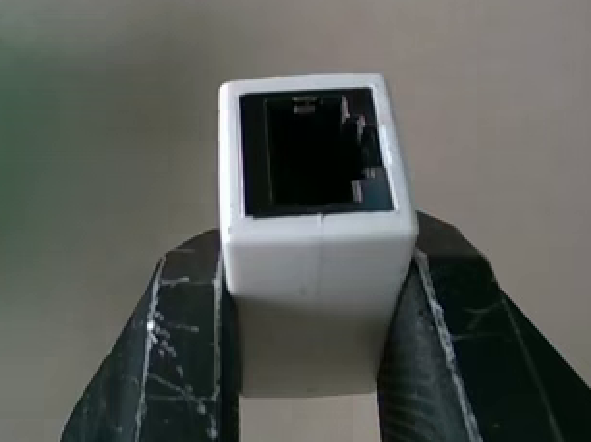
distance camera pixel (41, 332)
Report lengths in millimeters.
120 millimeters or so.

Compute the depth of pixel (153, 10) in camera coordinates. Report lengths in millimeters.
Looks like 174 millimeters.

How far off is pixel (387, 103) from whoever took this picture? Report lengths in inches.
I'd estimate 3.2 inches.

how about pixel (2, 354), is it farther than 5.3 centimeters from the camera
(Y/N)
Y

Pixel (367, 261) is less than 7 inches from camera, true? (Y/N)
Y

